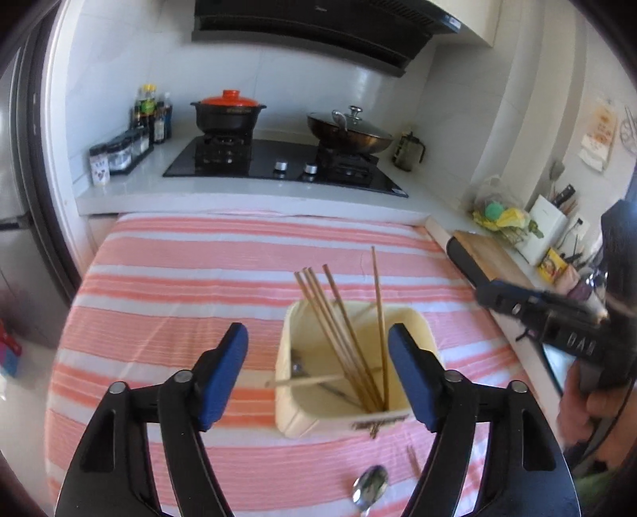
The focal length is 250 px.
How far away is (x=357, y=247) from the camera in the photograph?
565 mm

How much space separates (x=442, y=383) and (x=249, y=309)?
33.4 centimetres

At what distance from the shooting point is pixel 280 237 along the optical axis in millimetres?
524

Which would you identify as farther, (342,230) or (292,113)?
(292,113)

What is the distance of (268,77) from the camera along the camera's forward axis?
2.576 ft

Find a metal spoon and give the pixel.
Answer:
(370, 491)

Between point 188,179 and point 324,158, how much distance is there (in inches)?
18.91

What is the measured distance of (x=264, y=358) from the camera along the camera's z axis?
1.029 feet

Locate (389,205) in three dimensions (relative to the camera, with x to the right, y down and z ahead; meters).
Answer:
(0.207, -0.163, 0.668)

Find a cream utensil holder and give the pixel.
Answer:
[315,414]

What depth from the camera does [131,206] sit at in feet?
1.507

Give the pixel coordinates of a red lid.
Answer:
[230, 101]

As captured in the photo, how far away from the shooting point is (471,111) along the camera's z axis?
68.6cm

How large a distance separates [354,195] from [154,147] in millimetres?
739

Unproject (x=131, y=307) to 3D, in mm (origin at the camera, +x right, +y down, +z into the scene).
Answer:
(-293, 70, 304)

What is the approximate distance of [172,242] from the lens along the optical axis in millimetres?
434

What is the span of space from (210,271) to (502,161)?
3.514ft

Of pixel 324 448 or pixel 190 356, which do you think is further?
pixel 190 356

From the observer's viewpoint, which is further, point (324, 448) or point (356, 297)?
point (356, 297)

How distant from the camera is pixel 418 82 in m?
0.887

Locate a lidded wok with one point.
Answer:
(350,129)
